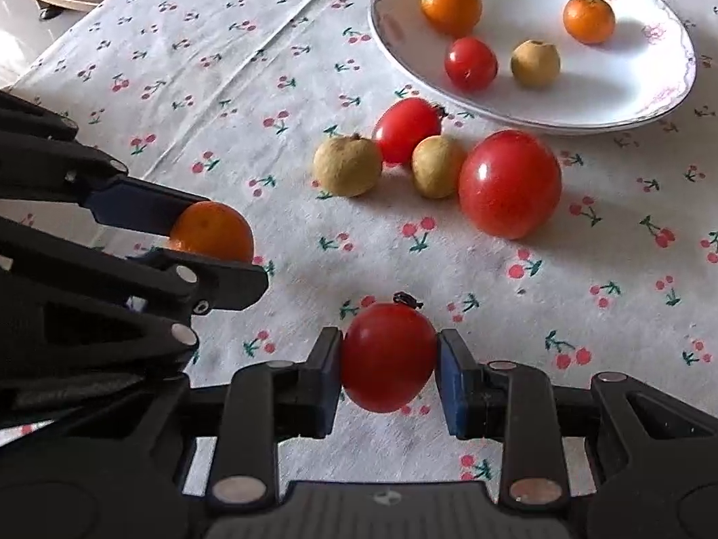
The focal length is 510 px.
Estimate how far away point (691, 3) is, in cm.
30.7
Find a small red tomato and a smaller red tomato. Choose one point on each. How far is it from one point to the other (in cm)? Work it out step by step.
Small red tomato: pixel (388, 355), depth ≈ 13.3 cm
Smaller red tomato: pixel (406, 129), depth ≈ 22.2 cm
Difference across the image ≈ 7.8 cm
Depth difference = 22.2 - 13.3 = 8.9 cm
Straight-line distance = √(difference across the image² + depth difference²) = √(7.8² + 8.9²) = 11.8 cm
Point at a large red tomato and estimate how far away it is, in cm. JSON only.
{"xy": [509, 184], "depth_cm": 18.6}
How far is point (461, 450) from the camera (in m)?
0.16
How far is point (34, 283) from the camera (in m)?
0.08
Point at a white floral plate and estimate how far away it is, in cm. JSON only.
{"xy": [641, 85], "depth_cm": 24.6}
